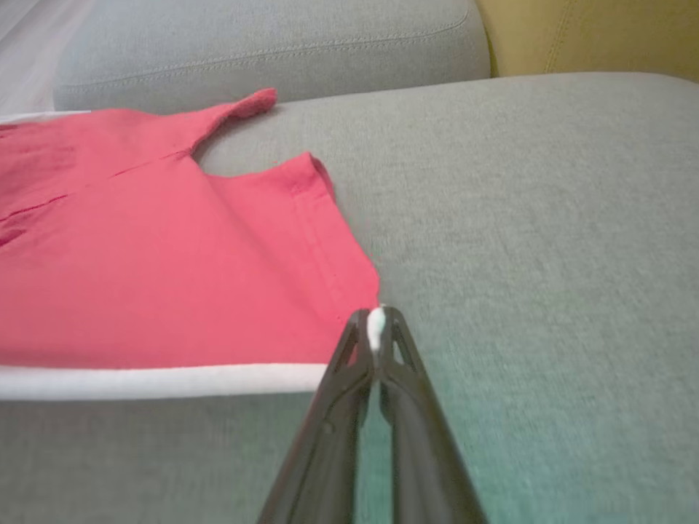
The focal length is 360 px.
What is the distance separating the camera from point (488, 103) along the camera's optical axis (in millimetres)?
269

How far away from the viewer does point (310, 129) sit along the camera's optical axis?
0.862 feet

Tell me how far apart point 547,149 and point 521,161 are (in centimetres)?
2.2

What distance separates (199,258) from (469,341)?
0.133 m

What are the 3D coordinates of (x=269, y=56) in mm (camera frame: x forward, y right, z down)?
(423, -89, -229)

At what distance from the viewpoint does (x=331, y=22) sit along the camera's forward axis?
0.421 m

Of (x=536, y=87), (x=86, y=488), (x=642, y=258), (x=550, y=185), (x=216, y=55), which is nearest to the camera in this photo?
(x=86, y=488)

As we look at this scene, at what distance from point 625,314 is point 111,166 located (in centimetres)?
29.8

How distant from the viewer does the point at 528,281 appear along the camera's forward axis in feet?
0.545

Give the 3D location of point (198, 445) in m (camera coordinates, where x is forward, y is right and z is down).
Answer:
(0.139, -0.060, 0.072)

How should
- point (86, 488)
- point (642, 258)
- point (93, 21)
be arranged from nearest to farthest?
point (86, 488) < point (642, 258) < point (93, 21)

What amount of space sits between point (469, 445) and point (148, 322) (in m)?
0.144

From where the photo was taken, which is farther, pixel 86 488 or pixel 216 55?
pixel 216 55

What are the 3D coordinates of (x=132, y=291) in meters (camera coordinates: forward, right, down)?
(0.171, -0.100, 0.014)

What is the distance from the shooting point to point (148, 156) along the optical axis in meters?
0.240

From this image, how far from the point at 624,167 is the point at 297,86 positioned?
34.8cm

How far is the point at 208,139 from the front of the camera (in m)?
0.268

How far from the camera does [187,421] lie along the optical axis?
13.9 centimetres

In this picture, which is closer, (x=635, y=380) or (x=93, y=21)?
(x=635, y=380)

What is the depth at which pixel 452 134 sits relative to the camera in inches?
9.62

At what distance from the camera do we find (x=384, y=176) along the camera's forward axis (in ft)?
0.726

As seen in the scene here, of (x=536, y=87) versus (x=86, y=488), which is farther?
(x=536, y=87)

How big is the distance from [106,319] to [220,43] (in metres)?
0.382
